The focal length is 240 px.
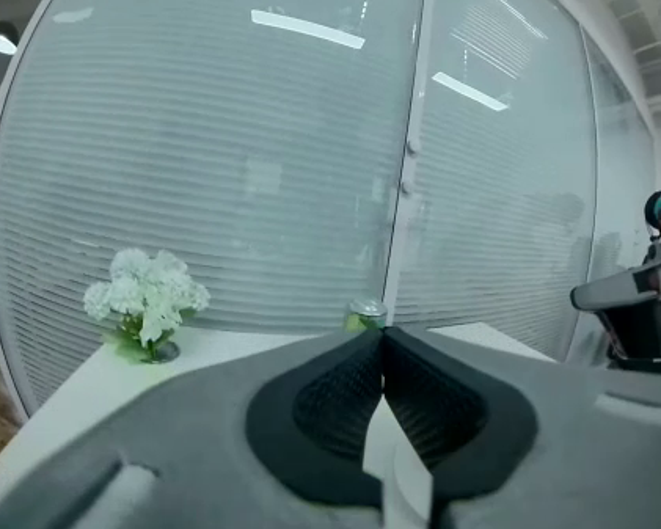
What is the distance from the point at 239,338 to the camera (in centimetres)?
43.1

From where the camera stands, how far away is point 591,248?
2.394 feet

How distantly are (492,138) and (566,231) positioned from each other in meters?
0.564

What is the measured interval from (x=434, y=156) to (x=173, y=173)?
22.86 inches

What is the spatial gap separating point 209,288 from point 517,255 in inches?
33.83

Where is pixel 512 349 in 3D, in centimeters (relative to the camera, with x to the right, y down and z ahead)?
(38.4, 20.8, 42.3)

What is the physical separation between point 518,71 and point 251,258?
3.307 feet

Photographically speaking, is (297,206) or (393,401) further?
(297,206)

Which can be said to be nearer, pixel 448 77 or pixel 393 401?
pixel 393 401

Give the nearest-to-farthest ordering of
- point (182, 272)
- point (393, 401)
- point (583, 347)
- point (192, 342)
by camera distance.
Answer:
point (393, 401) → point (182, 272) → point (192, 342) → point (583, 347)

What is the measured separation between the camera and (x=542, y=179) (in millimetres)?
577

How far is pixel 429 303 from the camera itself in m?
0.595

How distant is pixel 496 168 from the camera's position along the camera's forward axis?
1.762ft

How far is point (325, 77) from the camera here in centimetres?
41.6

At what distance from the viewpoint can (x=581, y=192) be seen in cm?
63.6

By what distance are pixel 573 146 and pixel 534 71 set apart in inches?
14.95

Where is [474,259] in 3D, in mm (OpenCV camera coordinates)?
(404, -1, 592)

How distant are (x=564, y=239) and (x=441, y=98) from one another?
0.777 meters

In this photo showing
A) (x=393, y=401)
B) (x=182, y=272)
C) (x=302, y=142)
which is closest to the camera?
(x=393, y=401)

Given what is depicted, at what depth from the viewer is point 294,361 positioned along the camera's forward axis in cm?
7.6

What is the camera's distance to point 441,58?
0.434 meters

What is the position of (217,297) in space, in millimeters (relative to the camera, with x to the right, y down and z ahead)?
(-233, 72, 494)

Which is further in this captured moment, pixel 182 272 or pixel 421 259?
pixel 421 259
